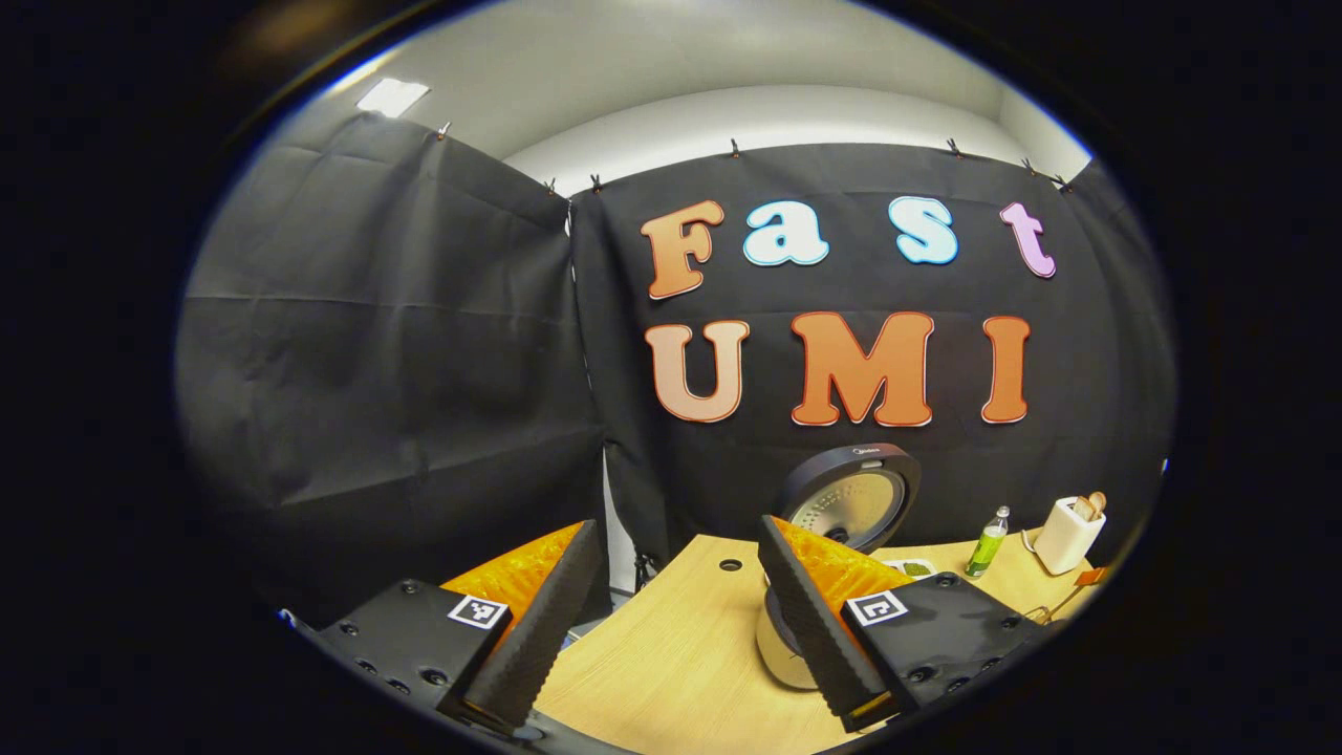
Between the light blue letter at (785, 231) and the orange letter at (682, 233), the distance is 32.4 centimeters.
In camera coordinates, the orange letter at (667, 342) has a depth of 100.6 centimeters.
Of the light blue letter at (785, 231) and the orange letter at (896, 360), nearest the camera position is the orange letter.
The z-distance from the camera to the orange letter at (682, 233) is 95.0 centimeters.
